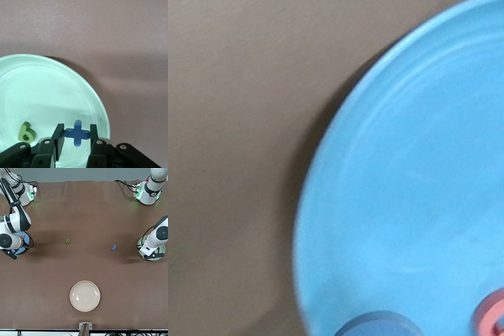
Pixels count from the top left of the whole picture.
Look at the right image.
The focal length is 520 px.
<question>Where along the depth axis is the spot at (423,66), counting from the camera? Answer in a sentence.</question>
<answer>The spot at (423,66) sits about 7.7 inches away.</answer>
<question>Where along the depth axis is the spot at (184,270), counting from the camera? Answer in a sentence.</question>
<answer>The spot at (184,270) sits about 8.0 inches away.</answer>
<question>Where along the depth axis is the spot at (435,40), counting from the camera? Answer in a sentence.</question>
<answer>The spot at (435,40) sits about 7.4 inches away.</answer>
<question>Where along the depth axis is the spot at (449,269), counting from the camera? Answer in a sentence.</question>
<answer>The spot at (449,269) sits about 8.9 inches away.</answer>
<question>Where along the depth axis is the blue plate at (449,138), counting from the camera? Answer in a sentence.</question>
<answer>The blue plate at (449,138) sits about 8.2 inches away.</answer>
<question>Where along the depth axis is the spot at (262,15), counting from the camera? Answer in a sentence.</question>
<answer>The spot at (262,15) sits about 7.3 inches away.</answer>
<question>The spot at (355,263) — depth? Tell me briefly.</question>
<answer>Estimated at 8.4 inches.</answer>
